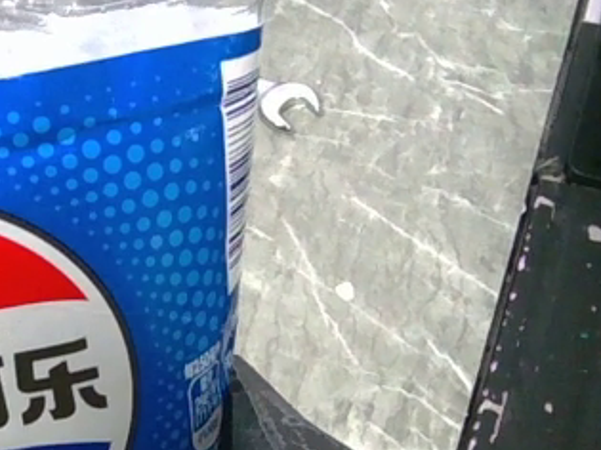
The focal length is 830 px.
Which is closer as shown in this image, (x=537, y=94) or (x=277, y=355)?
(x=277, y=355)

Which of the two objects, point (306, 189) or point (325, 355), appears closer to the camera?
point (325, 355)

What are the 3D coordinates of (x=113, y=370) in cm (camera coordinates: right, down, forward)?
(-2.3, 1.8, 10.1)

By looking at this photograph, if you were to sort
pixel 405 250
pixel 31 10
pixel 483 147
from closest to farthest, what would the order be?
1. pixel 31 10
2. pixel 405 250
3. pixel 483 147

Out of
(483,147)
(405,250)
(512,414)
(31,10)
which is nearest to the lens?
(31,10)

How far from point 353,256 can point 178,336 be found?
1.155 feet

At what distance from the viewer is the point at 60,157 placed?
0.090 meters

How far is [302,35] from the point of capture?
1.780ft

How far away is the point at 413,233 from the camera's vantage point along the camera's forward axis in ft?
1.517

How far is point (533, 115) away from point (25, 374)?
1.462 ft

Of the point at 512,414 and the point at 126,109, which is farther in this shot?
the point at 512,414

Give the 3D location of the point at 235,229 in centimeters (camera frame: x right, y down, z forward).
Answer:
(-0.9, 0.1, 11.2)

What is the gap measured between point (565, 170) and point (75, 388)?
0.417 m

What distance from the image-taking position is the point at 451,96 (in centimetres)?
51.4

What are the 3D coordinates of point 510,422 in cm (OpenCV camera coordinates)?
(9.5, 9.3, 40.6)

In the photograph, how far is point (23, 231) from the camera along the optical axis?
91mm

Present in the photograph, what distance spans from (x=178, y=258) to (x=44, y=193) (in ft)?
0.064

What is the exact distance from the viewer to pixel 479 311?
0.438 meters

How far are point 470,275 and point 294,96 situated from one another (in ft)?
0.491

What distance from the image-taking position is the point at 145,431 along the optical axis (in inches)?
4.20

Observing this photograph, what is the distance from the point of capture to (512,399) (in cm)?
41.3

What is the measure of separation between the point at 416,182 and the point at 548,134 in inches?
3.18

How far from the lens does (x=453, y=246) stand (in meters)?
0.458
